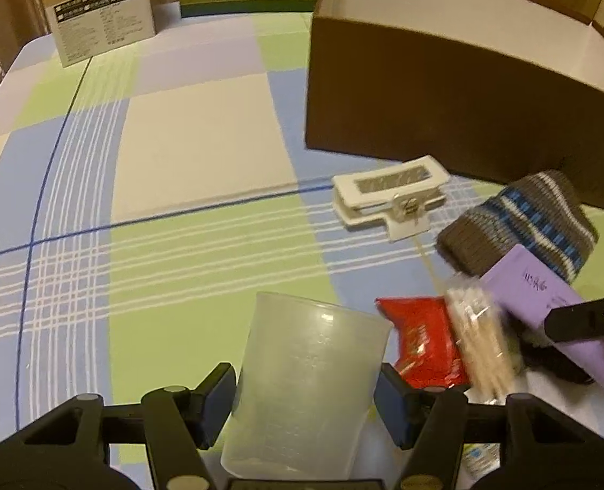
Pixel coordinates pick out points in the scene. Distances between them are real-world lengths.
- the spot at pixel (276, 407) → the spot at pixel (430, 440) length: 66 mm
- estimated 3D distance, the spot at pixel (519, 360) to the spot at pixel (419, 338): 58 mm
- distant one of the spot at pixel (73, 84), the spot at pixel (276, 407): the spot at pixel (73, 84)
